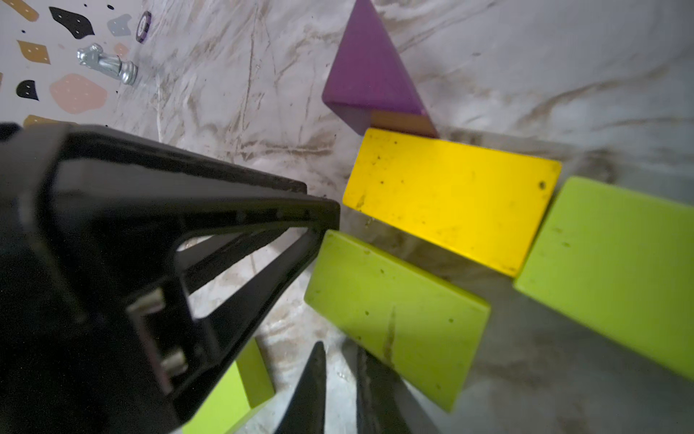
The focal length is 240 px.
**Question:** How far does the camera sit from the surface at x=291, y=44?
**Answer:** Around 15.0cm.

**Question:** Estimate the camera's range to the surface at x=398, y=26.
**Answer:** 11.0cm from the camera.

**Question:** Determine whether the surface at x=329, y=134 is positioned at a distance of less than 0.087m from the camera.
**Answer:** No

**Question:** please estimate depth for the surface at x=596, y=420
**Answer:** About 6.1cm.

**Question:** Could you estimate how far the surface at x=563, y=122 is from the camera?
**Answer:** Estimated at 7.3cm.

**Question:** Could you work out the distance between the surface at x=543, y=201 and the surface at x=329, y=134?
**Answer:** It comes to 9.2cm.

